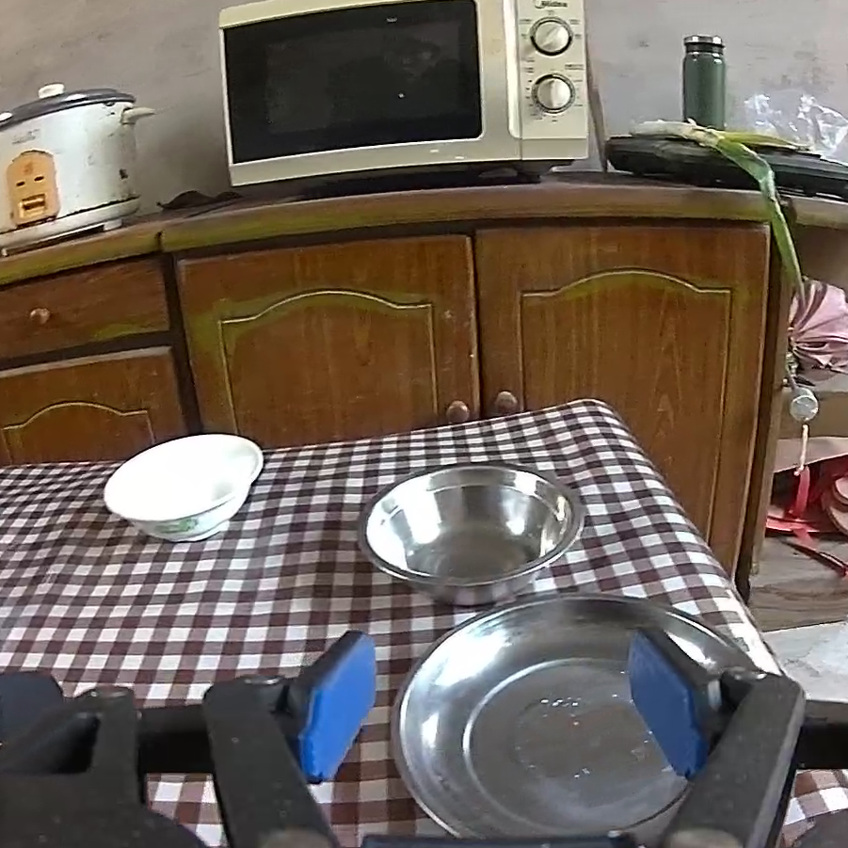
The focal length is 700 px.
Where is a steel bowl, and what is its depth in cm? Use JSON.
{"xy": [470, 531], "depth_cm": 56.9}
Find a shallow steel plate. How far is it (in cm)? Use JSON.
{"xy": [552, 733], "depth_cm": 38.6}
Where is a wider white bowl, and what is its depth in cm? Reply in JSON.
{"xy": [184, 488], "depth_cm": 62.8}
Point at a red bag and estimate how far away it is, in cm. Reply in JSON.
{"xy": [838, 504], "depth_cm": 112.3}
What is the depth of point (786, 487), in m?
1.158
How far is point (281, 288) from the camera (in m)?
0.796
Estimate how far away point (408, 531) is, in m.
0.556
